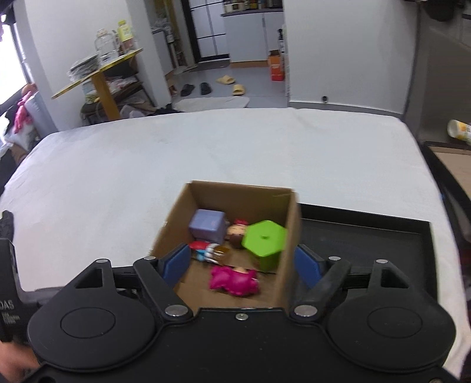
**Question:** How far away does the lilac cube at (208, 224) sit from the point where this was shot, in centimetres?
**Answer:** About 30.1 centimetres from the camera.

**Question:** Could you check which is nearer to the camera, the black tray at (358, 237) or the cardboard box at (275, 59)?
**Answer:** I'd say the black tray.

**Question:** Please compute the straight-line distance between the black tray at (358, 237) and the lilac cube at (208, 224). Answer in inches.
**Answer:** About 9.0 inches, straight-line.

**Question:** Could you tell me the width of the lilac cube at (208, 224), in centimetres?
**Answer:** Somewhere near 5.3 centimetres.

